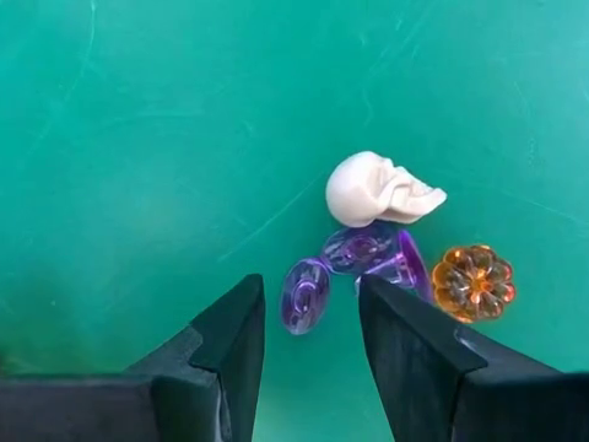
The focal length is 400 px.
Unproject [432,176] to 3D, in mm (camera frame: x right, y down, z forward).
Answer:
(43, -14, 126)

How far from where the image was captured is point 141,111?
125 mm

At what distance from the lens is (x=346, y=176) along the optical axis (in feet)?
0.377

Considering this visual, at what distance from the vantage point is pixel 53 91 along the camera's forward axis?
4.90 inches

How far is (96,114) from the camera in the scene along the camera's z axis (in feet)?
0.409

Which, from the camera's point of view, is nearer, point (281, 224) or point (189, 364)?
point (189, 364)

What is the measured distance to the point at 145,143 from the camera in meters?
0.124

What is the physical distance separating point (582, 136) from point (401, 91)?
0.190 feet

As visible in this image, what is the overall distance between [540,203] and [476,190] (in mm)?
20

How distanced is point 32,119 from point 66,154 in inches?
0.64

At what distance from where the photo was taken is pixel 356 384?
121 mm

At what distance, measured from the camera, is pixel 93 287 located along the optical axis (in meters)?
0.121

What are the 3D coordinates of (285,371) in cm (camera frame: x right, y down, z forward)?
(-0.3, 4.6, 12.0)

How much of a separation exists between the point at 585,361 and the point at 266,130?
0.120m

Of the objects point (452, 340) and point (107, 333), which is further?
point (107, 333)

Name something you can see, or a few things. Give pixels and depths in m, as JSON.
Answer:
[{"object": "green mat", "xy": [63, 146], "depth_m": 0.123}]

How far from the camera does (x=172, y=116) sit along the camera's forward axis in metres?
0.125

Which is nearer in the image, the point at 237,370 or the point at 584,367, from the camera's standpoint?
the point at 237,370
